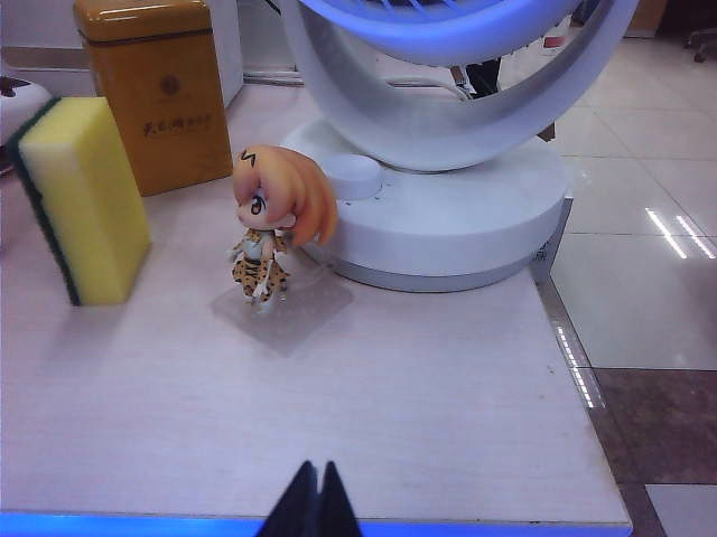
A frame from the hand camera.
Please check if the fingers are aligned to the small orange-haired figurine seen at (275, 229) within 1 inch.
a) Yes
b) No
b) No
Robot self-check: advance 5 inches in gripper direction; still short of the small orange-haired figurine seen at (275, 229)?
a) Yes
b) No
a) Yes
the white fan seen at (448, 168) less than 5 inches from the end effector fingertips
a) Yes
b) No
b) No
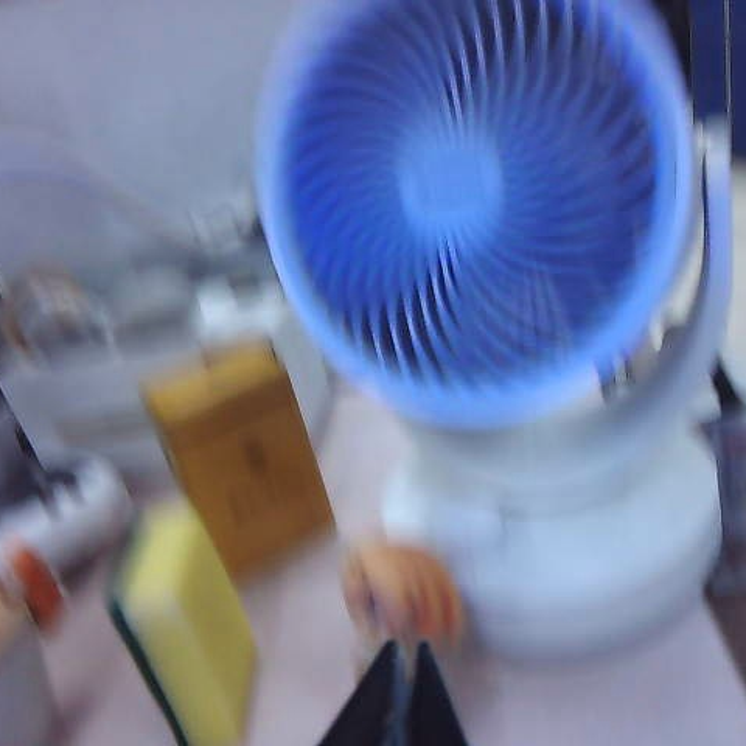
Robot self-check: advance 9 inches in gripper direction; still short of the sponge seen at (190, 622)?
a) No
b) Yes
a) No
